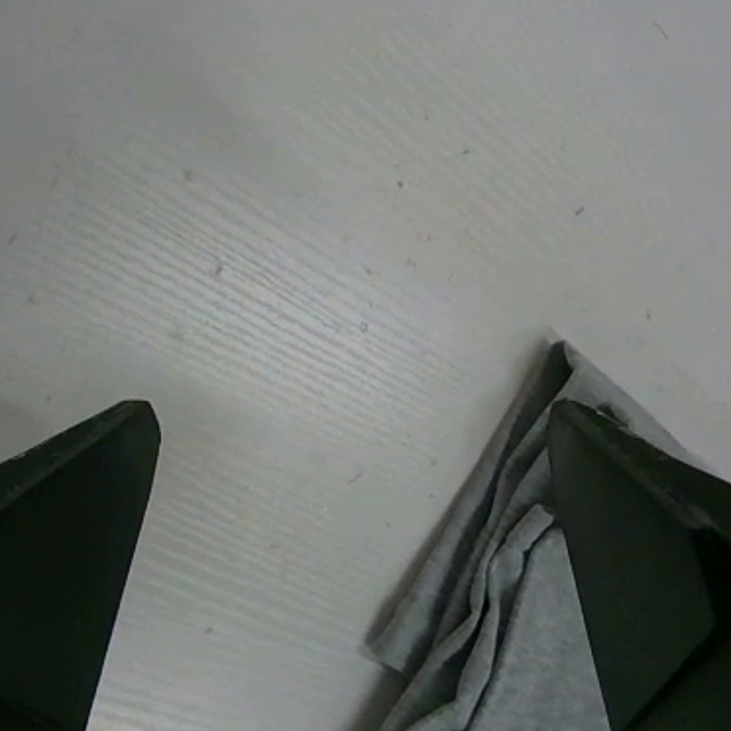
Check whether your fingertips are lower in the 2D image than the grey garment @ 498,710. No.
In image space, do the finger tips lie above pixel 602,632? Yes.
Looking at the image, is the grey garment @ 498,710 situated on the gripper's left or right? Right.
